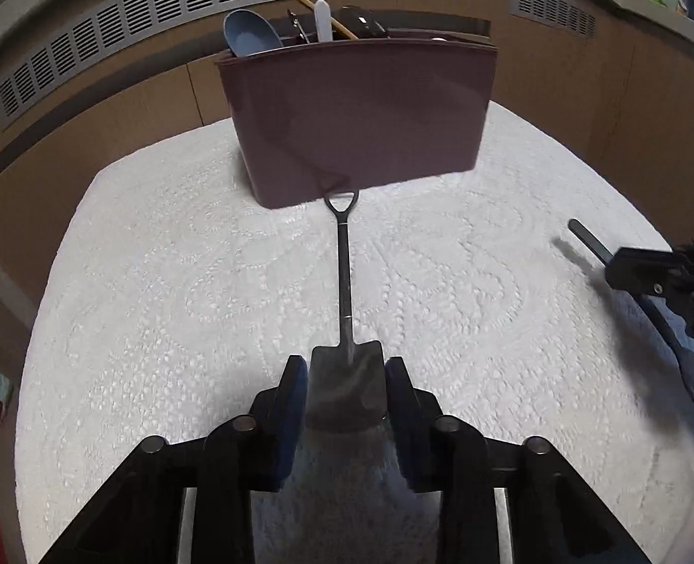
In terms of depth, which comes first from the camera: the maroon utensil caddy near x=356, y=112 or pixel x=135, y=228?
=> maroon utensil caddy near x=356, y=112
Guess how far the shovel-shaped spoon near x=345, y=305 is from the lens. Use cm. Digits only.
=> 15.2
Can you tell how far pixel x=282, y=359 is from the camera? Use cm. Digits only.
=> 13.5
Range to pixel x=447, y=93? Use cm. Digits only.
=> 17.0
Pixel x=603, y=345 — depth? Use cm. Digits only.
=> 12.5
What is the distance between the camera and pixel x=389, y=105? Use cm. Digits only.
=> 16.8
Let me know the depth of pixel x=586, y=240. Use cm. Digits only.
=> 15.1
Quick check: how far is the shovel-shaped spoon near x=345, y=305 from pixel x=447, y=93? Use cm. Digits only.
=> 15.3
